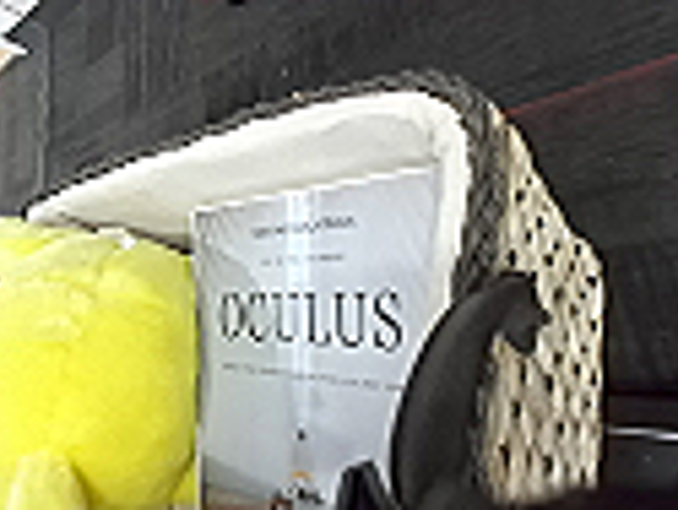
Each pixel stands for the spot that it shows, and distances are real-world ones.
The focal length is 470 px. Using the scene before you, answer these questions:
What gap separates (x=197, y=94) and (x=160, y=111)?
0.505 ft

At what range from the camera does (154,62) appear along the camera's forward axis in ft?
4.457

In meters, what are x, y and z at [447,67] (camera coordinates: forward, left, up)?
(0.872, -0.194, 0.338)

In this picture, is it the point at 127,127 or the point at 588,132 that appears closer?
the point at 588,132

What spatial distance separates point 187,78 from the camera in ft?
4.159

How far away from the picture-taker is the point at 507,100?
0.808 metres

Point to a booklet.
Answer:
(317, 328)

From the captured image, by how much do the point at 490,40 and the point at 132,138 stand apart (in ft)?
3.341

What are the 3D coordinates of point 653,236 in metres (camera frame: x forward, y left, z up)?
(0.679, -0.431, 0.026)

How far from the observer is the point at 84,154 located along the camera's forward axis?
1.503 meters

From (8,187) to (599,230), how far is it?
2.024m

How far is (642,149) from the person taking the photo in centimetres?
69.8

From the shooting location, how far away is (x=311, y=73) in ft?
3.425

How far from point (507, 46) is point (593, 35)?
12.8 cm

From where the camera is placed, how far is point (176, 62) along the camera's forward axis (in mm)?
1304

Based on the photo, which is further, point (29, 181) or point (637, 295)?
point (29, 181)

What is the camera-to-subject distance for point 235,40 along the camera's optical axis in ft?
3.882

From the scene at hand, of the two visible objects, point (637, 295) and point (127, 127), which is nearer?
point (637, 295)
